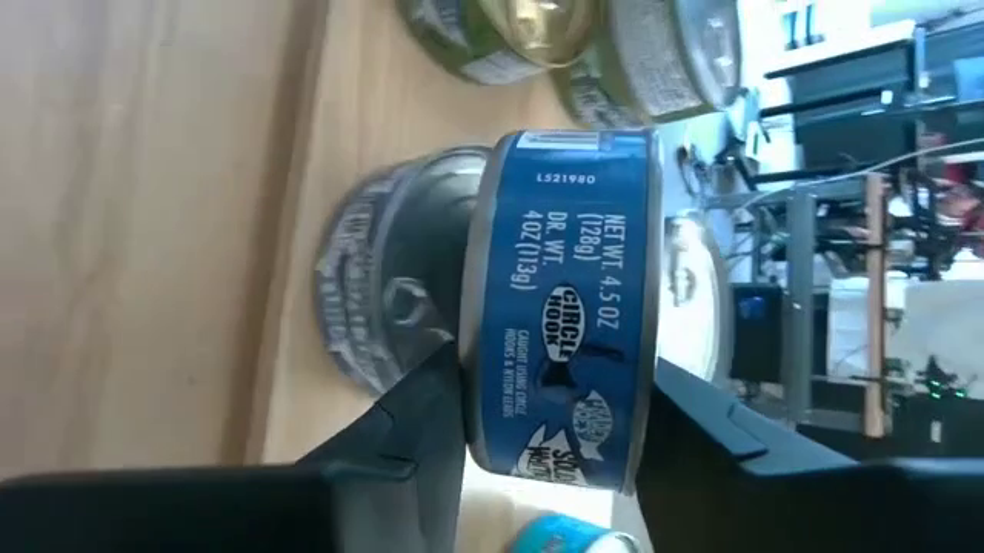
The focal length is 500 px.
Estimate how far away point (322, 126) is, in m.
0.148
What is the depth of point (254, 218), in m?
0.176
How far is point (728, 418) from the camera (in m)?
0.071
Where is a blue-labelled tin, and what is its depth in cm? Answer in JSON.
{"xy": [565, 231], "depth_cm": 8.4}
